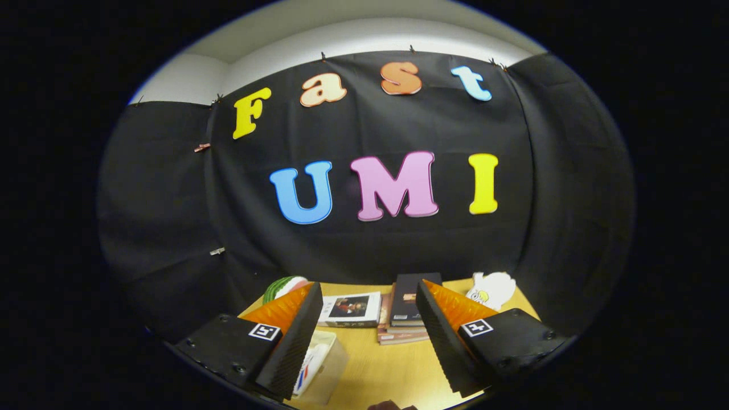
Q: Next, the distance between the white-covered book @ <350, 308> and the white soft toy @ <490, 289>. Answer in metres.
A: 0.507 m.
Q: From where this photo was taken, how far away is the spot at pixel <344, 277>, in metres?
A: 0.989 m.
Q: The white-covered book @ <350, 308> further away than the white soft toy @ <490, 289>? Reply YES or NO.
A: YES.
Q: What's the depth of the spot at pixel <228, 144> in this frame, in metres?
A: 0.875 m.
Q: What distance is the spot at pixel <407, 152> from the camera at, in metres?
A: 0.798 m.
